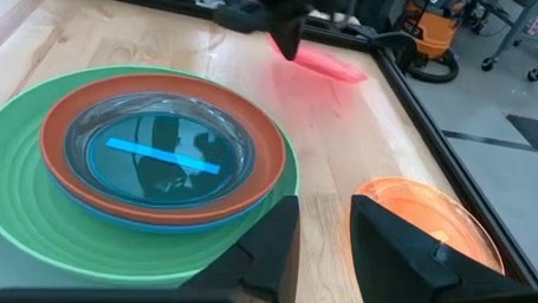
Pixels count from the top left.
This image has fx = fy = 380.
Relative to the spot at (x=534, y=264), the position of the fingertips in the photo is higher.
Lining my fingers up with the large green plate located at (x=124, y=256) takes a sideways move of 12.3 cm to the left.
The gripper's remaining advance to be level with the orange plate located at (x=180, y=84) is 28.9 cm.
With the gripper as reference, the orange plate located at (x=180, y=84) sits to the left.
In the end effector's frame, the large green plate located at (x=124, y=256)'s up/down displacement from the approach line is 11.0 cm down.
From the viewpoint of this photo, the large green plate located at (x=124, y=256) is 26.5 cm away.
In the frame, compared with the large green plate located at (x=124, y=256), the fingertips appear higher.
